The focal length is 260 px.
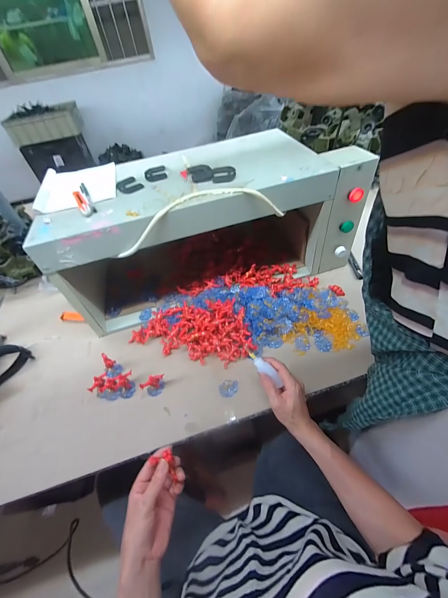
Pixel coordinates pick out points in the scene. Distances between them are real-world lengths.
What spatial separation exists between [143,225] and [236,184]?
0.20 m

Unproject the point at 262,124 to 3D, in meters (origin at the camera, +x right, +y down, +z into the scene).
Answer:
(0.270, -1.228, 1.809)

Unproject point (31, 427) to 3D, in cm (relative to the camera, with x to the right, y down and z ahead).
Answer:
(-38.0, 25.3, 50.6)

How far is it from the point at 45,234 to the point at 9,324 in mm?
398

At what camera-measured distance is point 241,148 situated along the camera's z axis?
61.7 cm

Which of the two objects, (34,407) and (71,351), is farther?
(71,351)

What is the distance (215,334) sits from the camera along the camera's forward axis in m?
0.57

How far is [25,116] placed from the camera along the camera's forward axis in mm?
1878

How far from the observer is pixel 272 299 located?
602 mm

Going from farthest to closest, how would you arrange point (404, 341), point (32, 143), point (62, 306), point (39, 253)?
point (32, 143) → point (62, 306) → point (39, 253) → point (404, 341)

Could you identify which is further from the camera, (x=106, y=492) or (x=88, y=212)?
(x=106, y=492)

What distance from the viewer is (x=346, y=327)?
0.56m

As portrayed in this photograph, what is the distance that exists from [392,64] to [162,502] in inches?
20.67

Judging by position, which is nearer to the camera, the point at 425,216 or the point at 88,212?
the point at 425,216

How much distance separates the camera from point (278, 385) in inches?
17.61

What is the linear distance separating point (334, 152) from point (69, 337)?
75.2cm

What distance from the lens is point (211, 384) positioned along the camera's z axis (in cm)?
53.1

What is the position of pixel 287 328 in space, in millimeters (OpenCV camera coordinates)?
(141, 65, 575)

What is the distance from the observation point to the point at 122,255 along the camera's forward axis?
500 mm

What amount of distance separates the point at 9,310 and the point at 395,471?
39.60 inches

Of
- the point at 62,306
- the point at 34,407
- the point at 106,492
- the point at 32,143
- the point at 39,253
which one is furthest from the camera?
the point at 32,143

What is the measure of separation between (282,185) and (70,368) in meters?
0.60

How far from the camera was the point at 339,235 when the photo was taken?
2.014 feet
